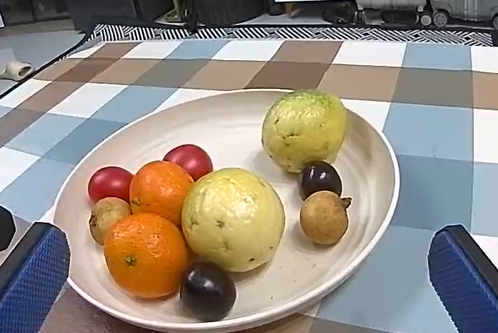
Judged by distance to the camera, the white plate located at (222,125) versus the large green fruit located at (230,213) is farther.
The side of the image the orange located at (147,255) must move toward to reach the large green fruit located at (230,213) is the right.
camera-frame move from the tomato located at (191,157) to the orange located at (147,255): 0.014 meters to the left, 0.042 meters down and 0.068 meters back
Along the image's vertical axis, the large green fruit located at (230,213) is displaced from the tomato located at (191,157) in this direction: down.
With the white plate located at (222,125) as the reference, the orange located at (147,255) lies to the left in the picture.
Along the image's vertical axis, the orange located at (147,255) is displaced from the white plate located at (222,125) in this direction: down.
